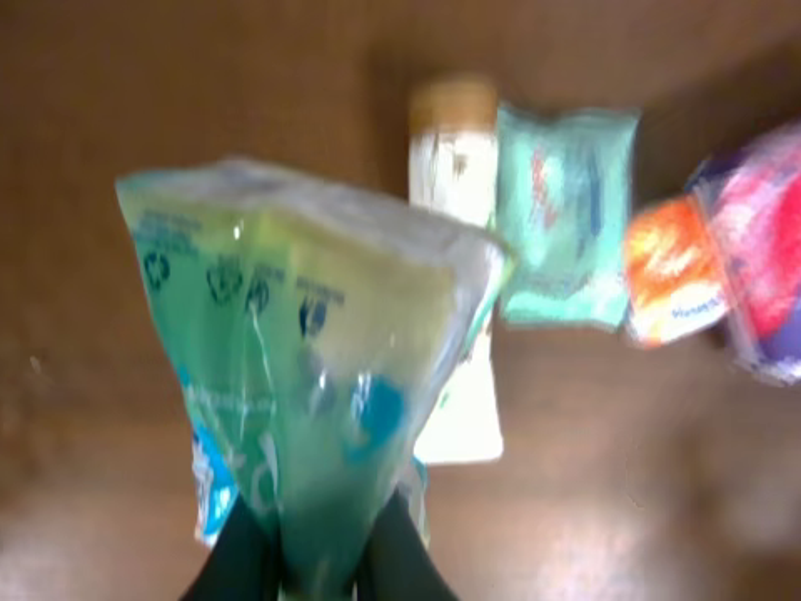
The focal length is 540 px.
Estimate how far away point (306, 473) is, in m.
0.076
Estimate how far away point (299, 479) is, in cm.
7.5
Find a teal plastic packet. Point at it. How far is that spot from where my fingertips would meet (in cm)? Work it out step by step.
Where the fingertips would meet: pixel (320, 493), depth ≈ 9.5 cm
Teal plastic packet: pixel (566, 156), depth ≈ 29.8 cm
Ahead = object depth - fingertip depth = 29.8 - 9.5 = 20.3 cm
Right of the fingertips ≈ 13.4 cm
Down from the fingertips ≈ -11.4 cm
Total distance = √(ahead² + right² + down²) = √(20.3² + 13.4² + (-11.4)²) = 26.9 cm
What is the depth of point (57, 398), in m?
0.337
